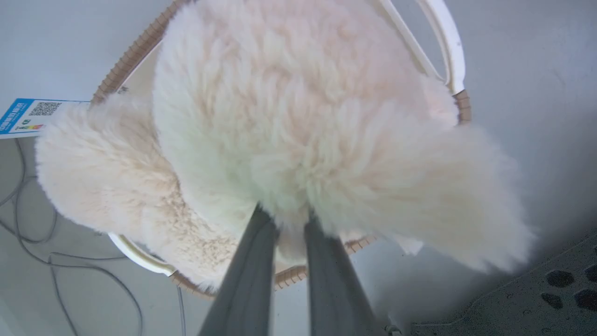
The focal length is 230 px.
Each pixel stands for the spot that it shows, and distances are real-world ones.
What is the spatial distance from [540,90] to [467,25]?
125 millimetres

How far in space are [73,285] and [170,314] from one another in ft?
0.768

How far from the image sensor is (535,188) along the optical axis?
290 millimetres

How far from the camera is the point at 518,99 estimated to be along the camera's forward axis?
0.915 ft

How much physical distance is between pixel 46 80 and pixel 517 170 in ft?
1.907

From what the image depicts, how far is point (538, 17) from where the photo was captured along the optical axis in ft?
0.849

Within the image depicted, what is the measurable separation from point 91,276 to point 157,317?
6.24 inches

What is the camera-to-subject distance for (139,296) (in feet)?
1.385

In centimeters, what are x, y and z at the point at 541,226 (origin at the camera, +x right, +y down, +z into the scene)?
(33.9, 8.7, 29.6)

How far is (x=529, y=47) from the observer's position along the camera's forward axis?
0.875 ft

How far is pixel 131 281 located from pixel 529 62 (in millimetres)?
717

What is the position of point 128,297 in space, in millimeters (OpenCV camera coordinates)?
(-320, 259, 426)

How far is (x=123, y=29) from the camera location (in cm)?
24.2

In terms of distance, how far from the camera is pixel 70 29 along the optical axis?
8.01 inches

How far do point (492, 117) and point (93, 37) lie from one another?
1.566 feet

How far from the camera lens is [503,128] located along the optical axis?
28.8 centimetres

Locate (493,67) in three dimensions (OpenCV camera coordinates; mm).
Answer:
(252, -122, 279)

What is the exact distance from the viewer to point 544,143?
28.0cm

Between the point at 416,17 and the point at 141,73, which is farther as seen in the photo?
the point at 416,17

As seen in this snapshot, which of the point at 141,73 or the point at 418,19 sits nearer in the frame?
the point at 141,73
